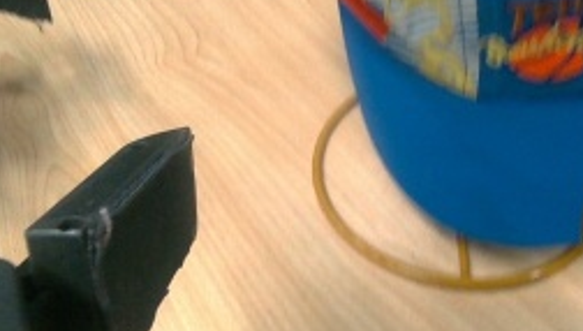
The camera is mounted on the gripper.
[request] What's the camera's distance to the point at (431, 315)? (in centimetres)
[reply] It's 21.7 centimetres away.
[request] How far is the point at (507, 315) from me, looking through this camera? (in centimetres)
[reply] The point at (507, 315) sits about 21.2 centimetres away.
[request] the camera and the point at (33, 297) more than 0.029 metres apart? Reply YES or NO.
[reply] YES
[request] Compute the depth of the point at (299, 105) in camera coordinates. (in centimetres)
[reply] It's roughly 32.3 centimetres from the lens.
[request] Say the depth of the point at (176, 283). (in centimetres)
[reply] Somewhere near 24.5 centimetres.
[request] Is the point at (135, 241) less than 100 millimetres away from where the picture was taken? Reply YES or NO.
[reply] YES
